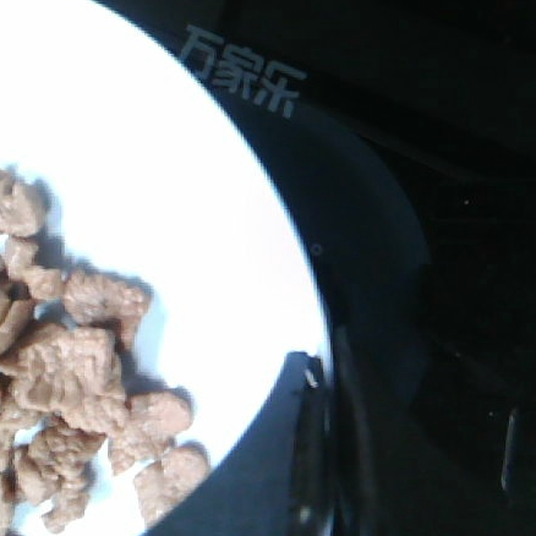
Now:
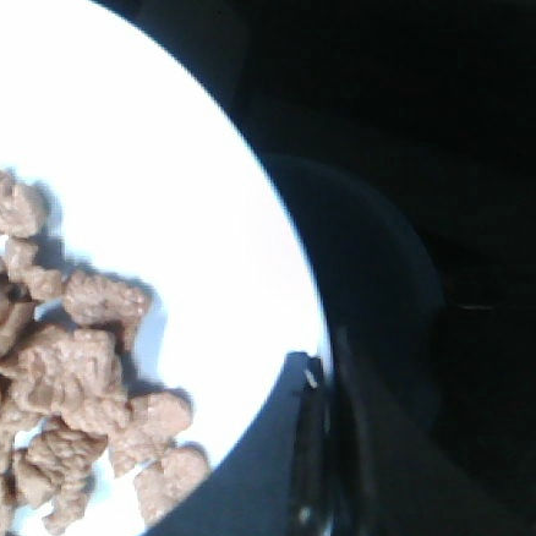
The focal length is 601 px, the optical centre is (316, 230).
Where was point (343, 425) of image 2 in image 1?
on the gripper
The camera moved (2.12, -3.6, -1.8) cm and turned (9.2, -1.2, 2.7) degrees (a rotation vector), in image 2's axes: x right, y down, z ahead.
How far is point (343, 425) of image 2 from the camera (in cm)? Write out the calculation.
Match in image 1: it moves with the camera, so can't triangulate
Estimated depth: about 9.1 cm
